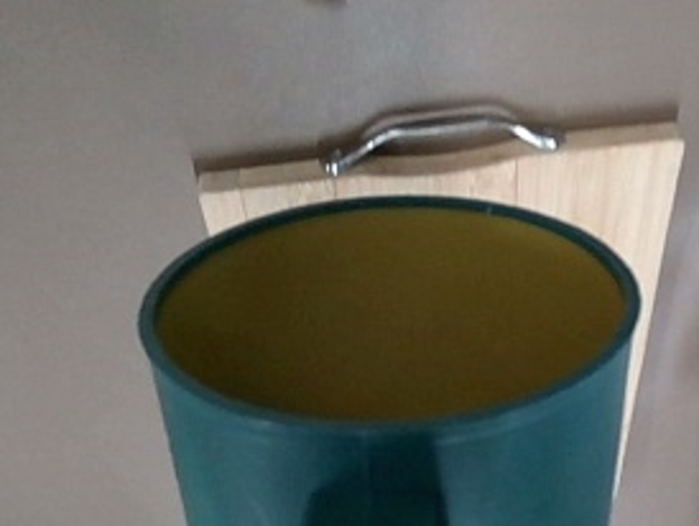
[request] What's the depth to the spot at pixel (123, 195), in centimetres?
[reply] 50.4 cm
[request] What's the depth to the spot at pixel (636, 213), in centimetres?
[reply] 51.4 cm
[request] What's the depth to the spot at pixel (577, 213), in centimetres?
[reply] 51.1 cm
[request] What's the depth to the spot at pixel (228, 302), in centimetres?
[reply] 18.6 cm
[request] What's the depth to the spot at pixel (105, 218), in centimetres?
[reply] 51.4 cm
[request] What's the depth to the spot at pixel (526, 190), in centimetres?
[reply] 49.8 cm
